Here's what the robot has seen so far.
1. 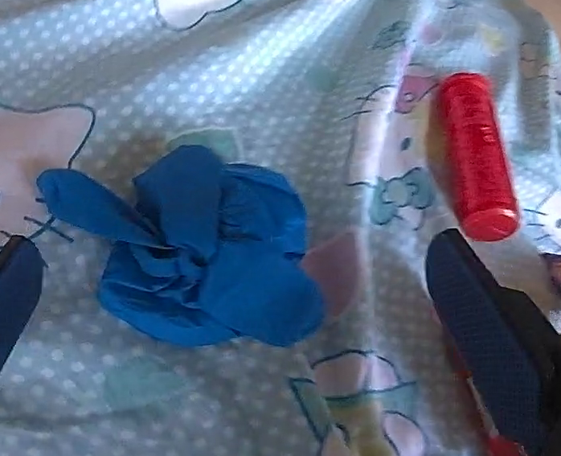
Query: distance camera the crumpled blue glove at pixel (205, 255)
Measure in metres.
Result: 0.142 metres
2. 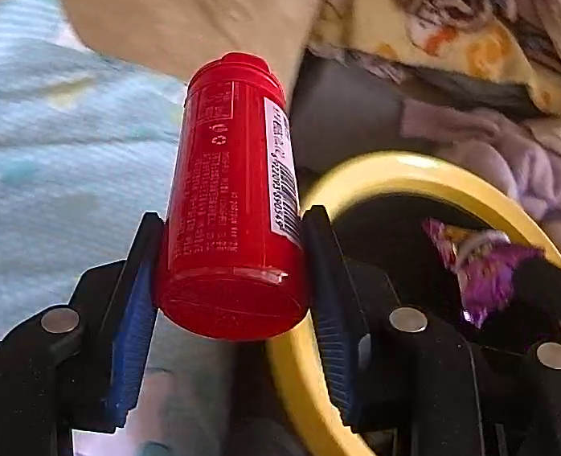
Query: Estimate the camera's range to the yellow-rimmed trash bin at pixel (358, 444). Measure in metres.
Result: 0.216 metres
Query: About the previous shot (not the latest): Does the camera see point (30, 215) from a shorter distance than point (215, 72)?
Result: Yes
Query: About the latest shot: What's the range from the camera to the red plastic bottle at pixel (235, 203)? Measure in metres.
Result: 0.113 metres
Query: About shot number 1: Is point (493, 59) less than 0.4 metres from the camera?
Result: Yes
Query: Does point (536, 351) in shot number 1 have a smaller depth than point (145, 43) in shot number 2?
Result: Yes
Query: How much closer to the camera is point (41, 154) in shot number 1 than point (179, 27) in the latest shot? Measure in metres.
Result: 0.243 metres
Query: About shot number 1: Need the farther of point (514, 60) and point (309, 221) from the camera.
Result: Point (514, 60)
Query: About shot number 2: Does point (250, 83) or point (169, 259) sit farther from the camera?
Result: Point (250, 83)
